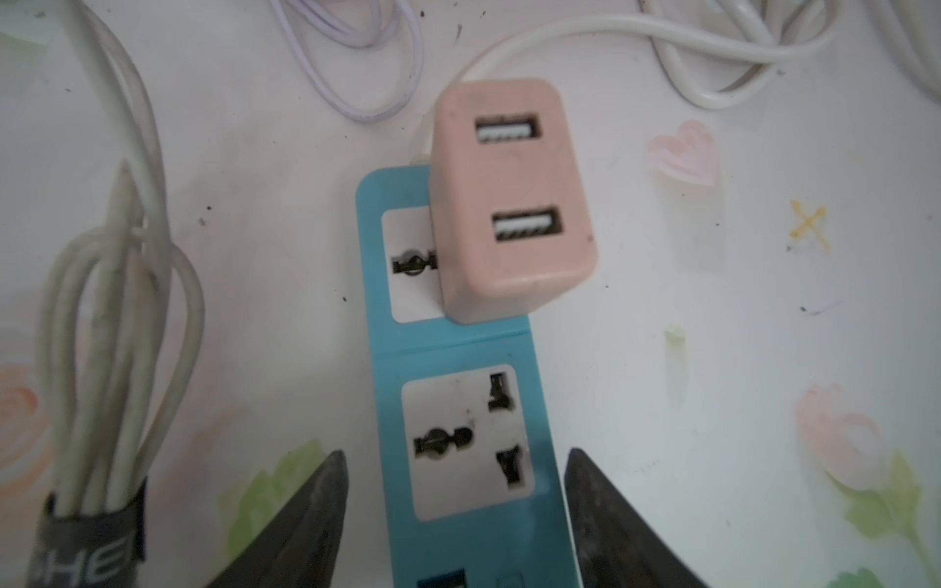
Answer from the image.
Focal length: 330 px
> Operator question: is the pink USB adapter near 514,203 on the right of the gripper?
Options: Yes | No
Yes
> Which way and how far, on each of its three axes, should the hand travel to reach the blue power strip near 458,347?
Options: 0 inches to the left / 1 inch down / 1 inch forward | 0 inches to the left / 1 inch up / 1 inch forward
0 inches to the left / 1 inch up / 1 inch forward
